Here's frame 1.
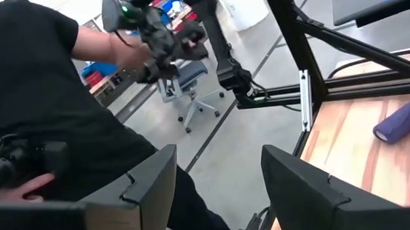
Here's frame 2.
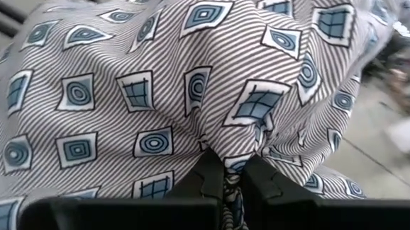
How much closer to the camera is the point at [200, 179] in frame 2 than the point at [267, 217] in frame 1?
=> 15.8 inches
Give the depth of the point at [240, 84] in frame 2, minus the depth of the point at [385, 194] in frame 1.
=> -12.5 inches
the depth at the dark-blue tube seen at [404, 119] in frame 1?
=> 17.4 inches
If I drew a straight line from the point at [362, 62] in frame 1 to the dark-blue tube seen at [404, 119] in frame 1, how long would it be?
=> 11.0 inches
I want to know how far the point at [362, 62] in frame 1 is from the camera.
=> 26.2 inches
